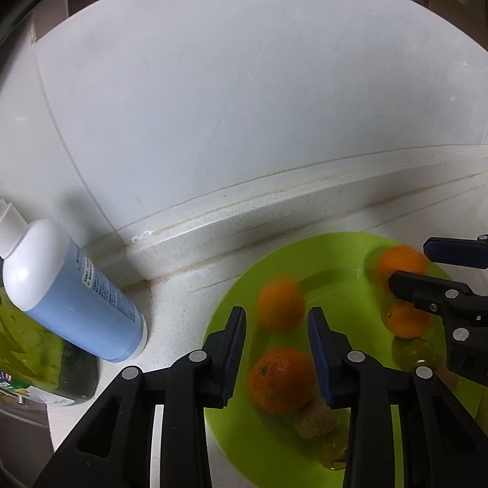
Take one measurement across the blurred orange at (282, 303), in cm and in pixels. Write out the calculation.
Actual size: about 3.4 cm
Endpoints: (256, 303), (305, 303)
Size in the image = 305 - 256 = 49 px
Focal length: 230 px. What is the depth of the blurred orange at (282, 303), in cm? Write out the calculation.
Distance from the camera = focal length * actual size / size in the image = 230 * 3.4 / 49 = 16.0 cm
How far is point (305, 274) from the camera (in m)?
0.185
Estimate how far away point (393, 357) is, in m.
0.144
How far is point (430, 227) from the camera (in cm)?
22.7
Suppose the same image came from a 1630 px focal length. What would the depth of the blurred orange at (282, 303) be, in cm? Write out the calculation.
Distance from the camera = focal length * actual size / size in the image = 1630 * 3.4 / 49 = 113.1 cm
